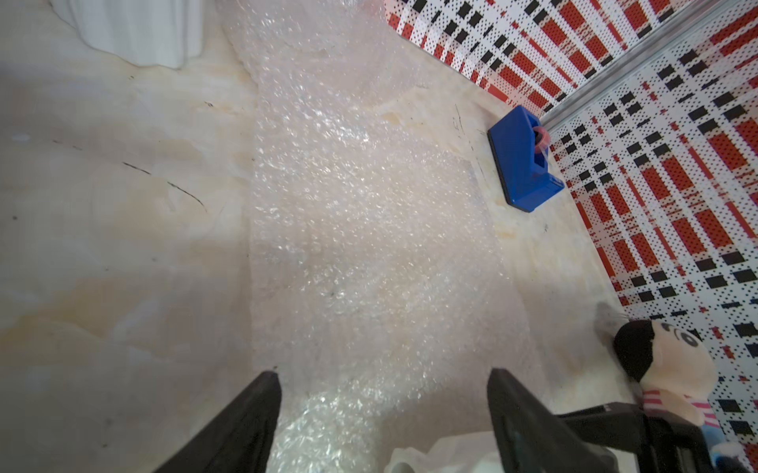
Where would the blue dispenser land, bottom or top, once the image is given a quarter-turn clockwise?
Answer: Bottom
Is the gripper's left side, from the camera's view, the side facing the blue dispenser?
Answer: No
